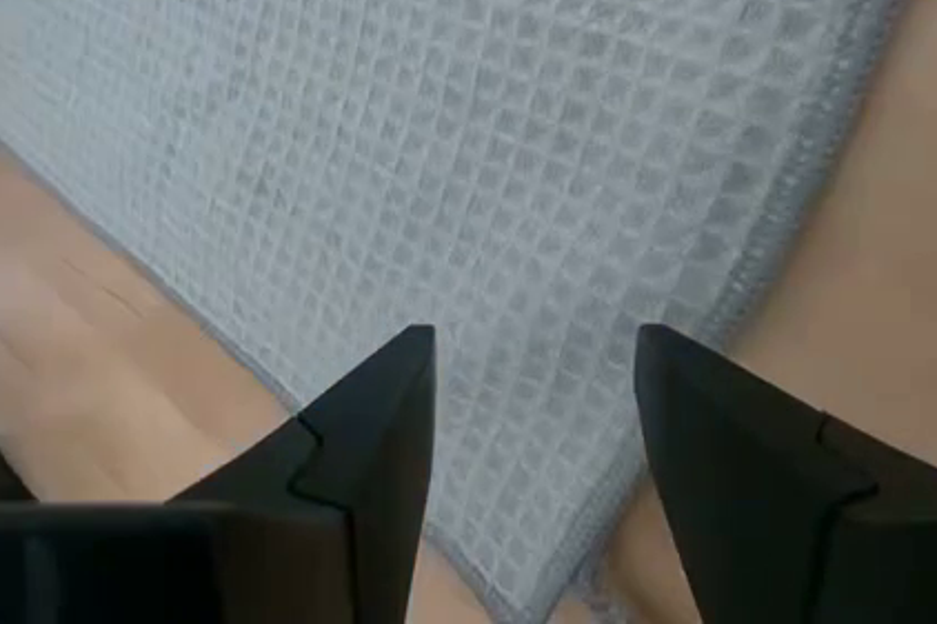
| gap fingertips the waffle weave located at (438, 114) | 80 millimetres. |
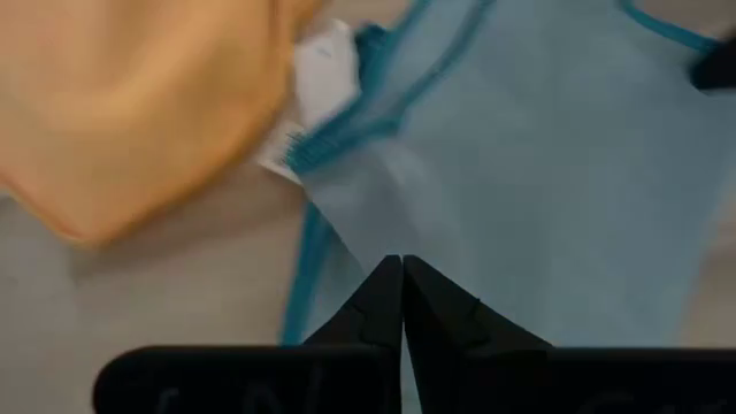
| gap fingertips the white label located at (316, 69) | 108 millimetres. |
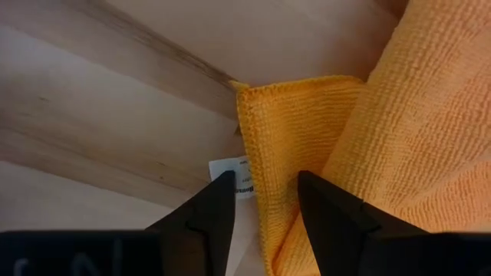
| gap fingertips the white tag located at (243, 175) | 14 millimetres. |
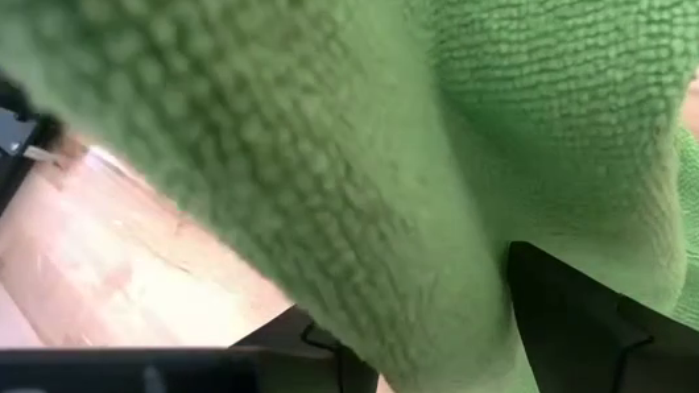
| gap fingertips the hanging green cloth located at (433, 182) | 38 millimetres. |
